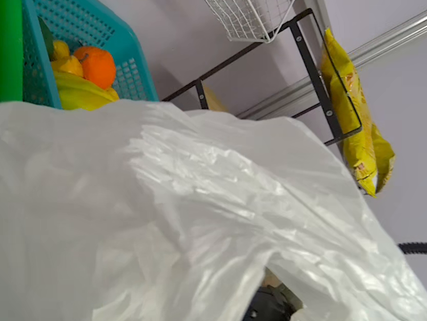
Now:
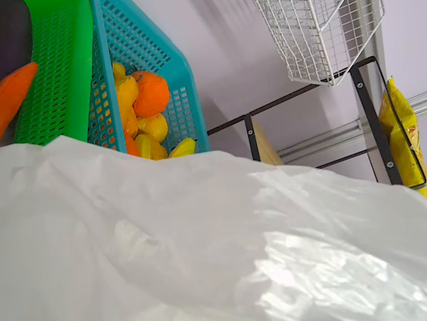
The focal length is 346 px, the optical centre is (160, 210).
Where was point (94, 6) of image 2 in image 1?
out of view
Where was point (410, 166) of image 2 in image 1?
[348, 113]
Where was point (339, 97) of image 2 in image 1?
[290, 54]
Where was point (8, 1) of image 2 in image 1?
out of view
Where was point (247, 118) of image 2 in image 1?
[197, 83]
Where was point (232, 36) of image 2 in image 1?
[174, 1]
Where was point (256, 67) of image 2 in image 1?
[203, 30]
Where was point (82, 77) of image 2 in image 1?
[13, 58]
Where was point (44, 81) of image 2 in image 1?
out of view
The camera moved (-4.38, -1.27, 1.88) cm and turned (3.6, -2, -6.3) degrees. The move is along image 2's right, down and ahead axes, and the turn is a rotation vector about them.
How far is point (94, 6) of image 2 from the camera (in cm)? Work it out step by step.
Same point in image 1: out of view, so can't triangulate
Depth by eye ≈ 39.2 cm
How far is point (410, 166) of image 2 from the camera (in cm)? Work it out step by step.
Same point in image 1: (348, 113)
Lens distortion: small, but non-square pixels can throw off triangulation
Depth by eye ≈ 45.4 cm
